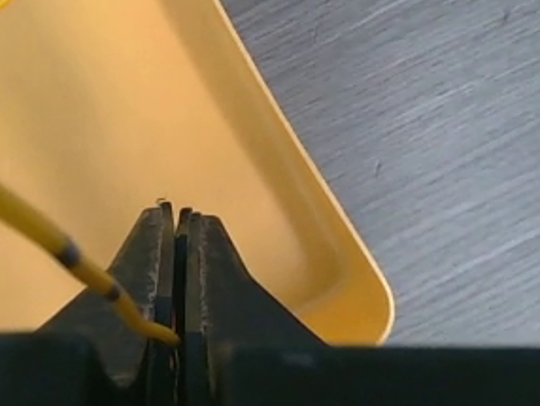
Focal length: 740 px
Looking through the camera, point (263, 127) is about 0.25 metres away.
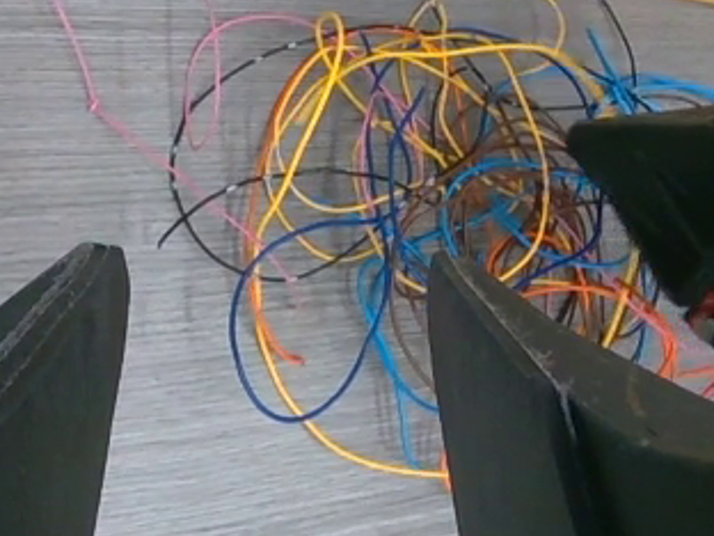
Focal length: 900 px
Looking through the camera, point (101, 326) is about 0.13 metres away.
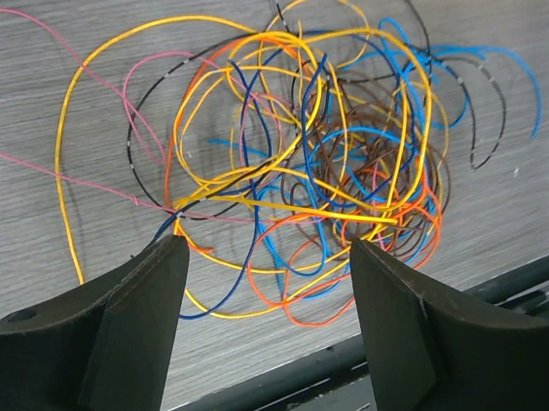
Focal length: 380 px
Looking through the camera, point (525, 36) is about 0.31 metres away.
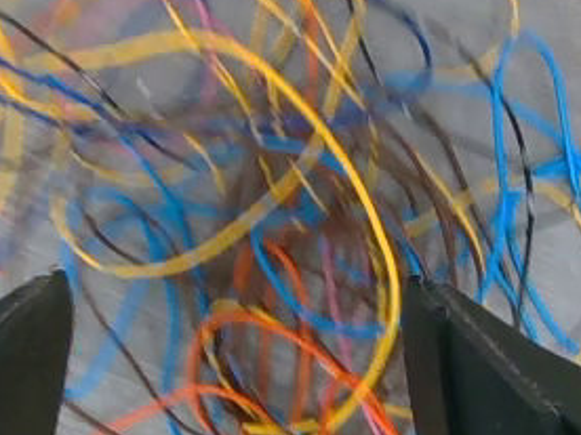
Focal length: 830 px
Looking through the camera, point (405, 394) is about 0.27 metres away.
